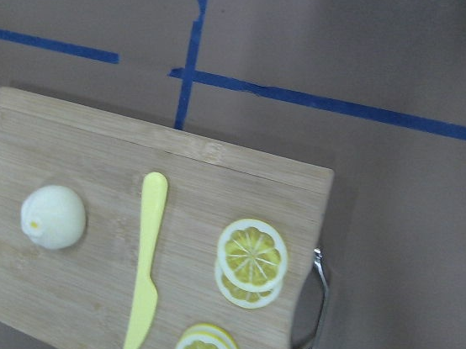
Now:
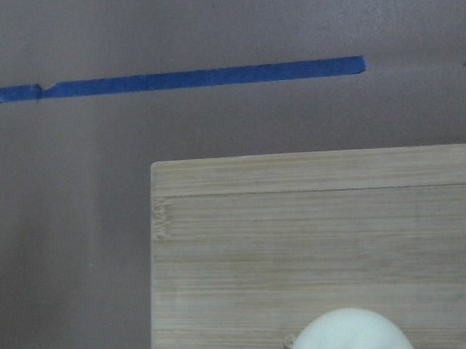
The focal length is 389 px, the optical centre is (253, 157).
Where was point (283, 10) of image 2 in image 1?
[84, 11]
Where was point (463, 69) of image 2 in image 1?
[166, 77]
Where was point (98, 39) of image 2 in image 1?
out of view
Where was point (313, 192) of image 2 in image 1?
[66, 125]
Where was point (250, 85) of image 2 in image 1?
[60, 54]
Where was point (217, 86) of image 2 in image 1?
[44, 49]
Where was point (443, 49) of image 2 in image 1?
[159, 62]
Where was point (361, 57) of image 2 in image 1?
[117, 54]
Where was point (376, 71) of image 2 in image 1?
[123, 65]
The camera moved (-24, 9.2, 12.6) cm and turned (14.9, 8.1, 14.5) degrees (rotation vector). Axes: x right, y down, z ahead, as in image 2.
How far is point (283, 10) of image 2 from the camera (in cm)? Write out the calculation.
In image 1: (84, 11)
Lens distortion: small
Corrected for the turn = (84, 11) rotated by (-14.9, -8.1, -14.5) degrees = (4, 165)
Parallax in x = 4 - 283 = -279 px
Pixels from centre = 4 - 253 = -249 px
Depth = (focal length · move right - pixels from centre · move ahead) / parallax = (389 · (-24) - (-249) · 12.6) / (-279) = (-9336 - (-3137.4)) / (-279) = -6198.6 / (-279) = 22.2 cm
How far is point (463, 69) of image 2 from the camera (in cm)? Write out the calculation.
In image 1: (166, 77)
Lens distortion: small
Corrected for the turn = (166, 77) rotated by (-14.9, -8.1, -14.5) degrees = (103, 209)
Parallax in x = 103 - 463 = -360 px
Pixels from centre = 103 - 253 = -150 px
Depth = (focal length · move right - pixels from centre · move ahead) / parallax = (389 · (-24) - (-150) · 12.6) / (-360) = (-9336 - (-1890)) / (-360) = -7446 / (-360) = 20.7 cm
